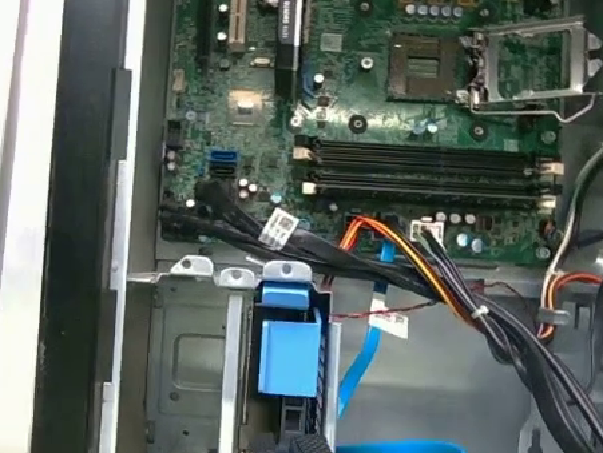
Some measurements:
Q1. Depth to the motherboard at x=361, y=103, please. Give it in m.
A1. 0.34 m

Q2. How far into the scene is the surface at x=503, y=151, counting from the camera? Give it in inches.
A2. 13 in

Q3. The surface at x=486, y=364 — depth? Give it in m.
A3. 0.36 m

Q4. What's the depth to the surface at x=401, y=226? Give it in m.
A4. 0.33 m

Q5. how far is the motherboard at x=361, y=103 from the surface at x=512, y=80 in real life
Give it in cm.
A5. 9 cm

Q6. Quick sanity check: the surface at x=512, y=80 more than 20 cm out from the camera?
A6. Yep

